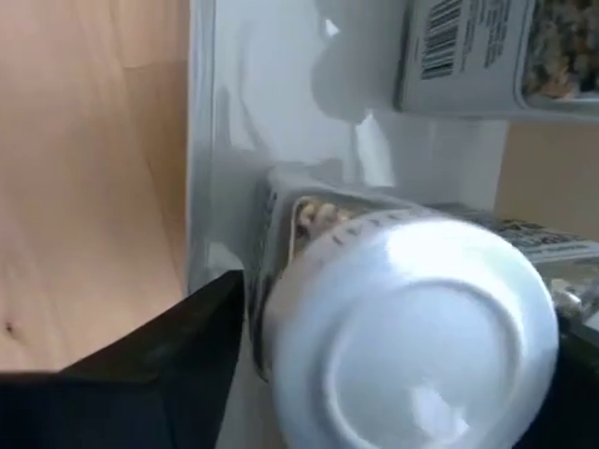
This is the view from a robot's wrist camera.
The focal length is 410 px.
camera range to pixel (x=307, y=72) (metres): 0.151
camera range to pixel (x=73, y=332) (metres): 0.158
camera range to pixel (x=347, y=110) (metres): 0.157
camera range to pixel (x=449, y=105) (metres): 0.126
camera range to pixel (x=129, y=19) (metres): 0.137
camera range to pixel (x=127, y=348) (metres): 0.065
